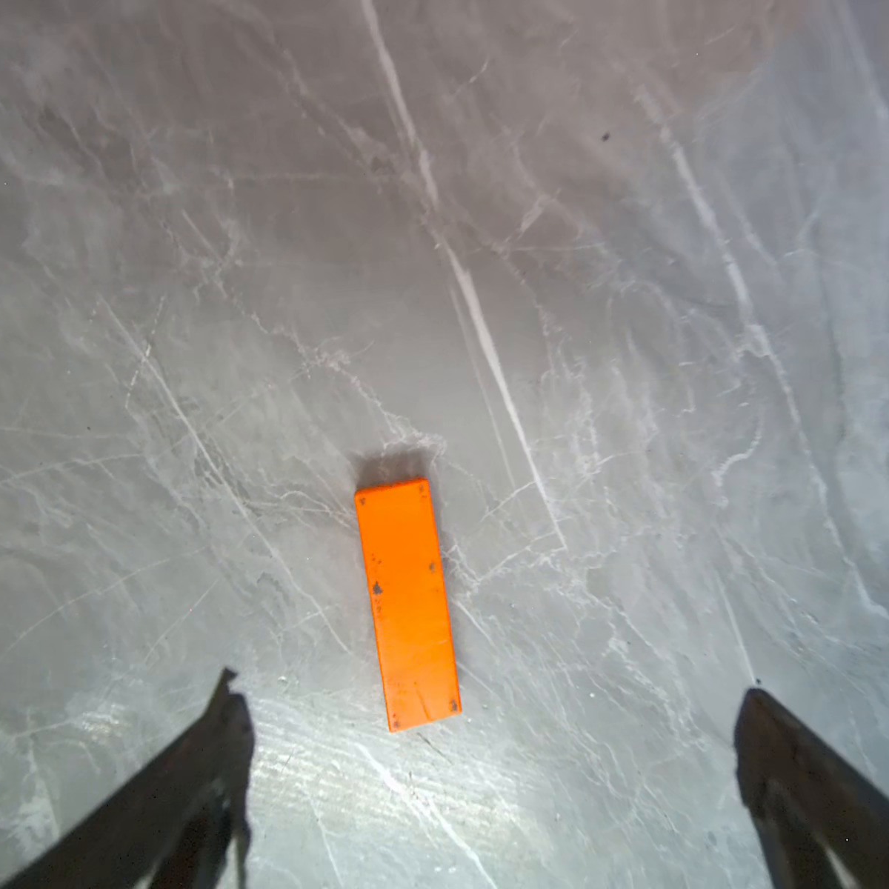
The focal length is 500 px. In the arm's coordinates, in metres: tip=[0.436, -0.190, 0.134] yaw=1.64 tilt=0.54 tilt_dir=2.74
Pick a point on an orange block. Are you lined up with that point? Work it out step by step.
Orange block: at (409, 605)
Spot straight below the gripper: (431, 575)
Error right in the image ~ -0.009 m
Error up in the image ~ -0.010 m
Image right, in the arm's axes = (cos(yaw), sin(yaw)) = (cos(1.64), sin(1.64)) = (-0.069, 0.998)
Image up, in the arm's axes = (-sin(yaw), cos(yaw)) = (-0.998, -0.069)
Move = error right * image right + error up * image up = -0.009 * (-0.069, 0.998) + (-0.010) * (-0.998, -0.069) = (0.011, -0.008) m
Goal = tip + move = (0.436, -0.190) + (0.011, -0.008) = (0.447, -0.198) m
Length of the move = sqrt(0.011**2 + (-0.008)**2) = 0.014 m
Lined up (within 0.02 m)? 0.014 < 0.02, so yes
